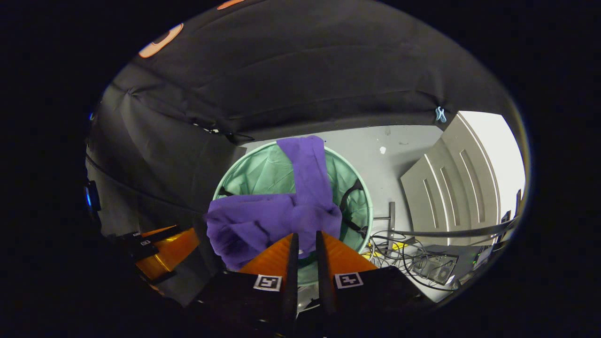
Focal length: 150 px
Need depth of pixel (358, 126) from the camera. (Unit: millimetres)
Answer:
1012 millimetres
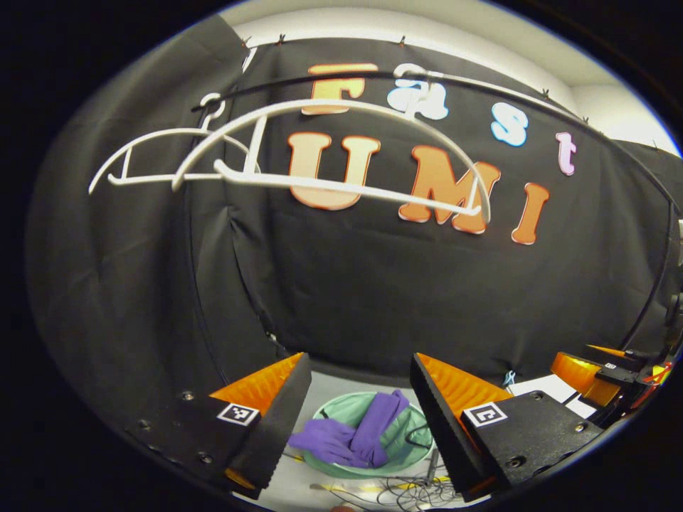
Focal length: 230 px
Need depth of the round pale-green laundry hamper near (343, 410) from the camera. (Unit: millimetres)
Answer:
614 millimetres
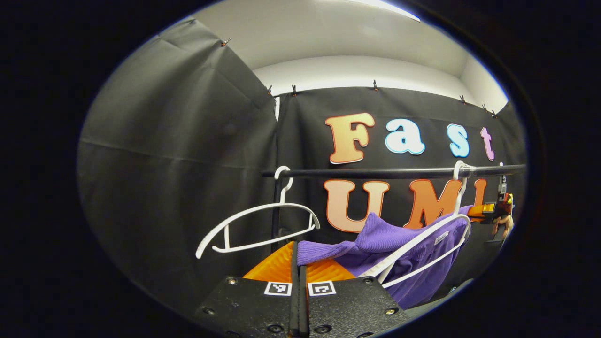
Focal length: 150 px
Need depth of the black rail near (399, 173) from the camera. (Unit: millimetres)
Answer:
183 millimetres
